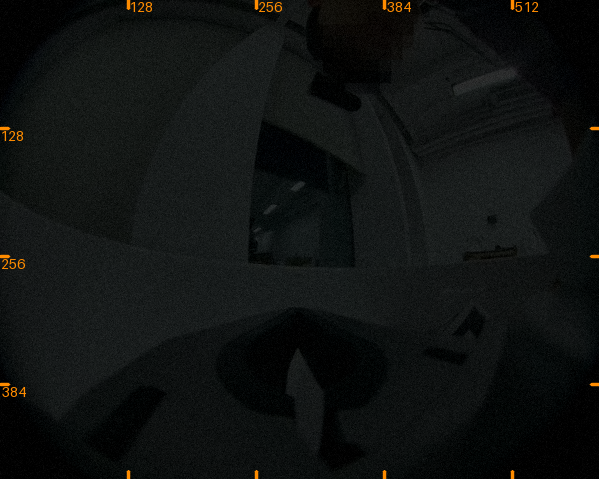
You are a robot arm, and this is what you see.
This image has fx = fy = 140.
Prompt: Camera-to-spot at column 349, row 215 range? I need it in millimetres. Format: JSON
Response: {"answer_mm": 1000}

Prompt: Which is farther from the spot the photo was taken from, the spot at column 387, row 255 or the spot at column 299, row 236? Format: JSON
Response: {"answer": "spot at column 299, row 236"}

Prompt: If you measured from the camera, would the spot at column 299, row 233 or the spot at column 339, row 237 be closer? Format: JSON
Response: {"answer": "spot at column 339, row 237"}

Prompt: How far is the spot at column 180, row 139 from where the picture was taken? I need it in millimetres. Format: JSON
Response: {"answer_mm": 179}

